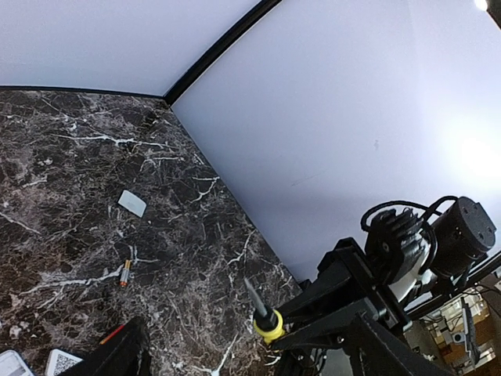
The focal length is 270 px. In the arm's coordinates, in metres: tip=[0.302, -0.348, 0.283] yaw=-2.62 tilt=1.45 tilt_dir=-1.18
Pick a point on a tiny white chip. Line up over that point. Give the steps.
Tiny white chip: pixel (129, 200)
Spot straight below the gripper: below the picture
Gap right in the picture: about -0.023 m
Gap up in the picture: about 0.303 m
Picture right, in the arm's axes = (cos(yaw), sin(yaw)) = (cos(-2.62), sin(-2.62)) = (-0.867, -0.498)
Picture up, in the arm's axes = (-sin(yaw), cos(yaw)) = (0.498, -0.867)
Move = gap right * picture right + gap up * picture up = -0.023 * (-0.867, -0.498) + 0.303 * (0.498, -0.867) = (0.171, -0.251) m
New position = tip + move = (0.302, -0.348) + (0.171, -0.251) = (0.473, -0.599) m
Distance to move = sqrt(0.171^2 + (-0.251)^2) = 0.304 m
Lined up to begin with (within 0.02 m)? 0.304 >= 0.02, so no
